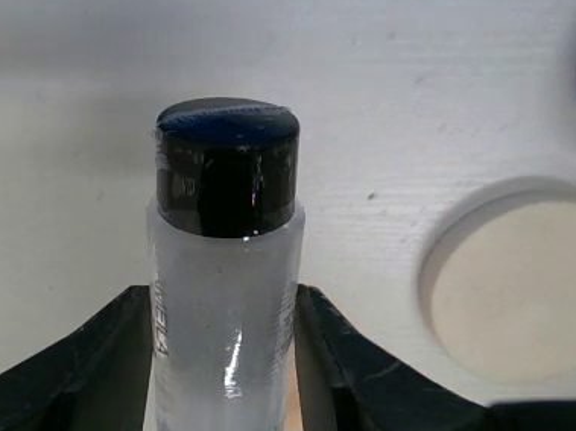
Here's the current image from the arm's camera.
Check whether the camera can see a held vial. Return a boolean. Answer: true
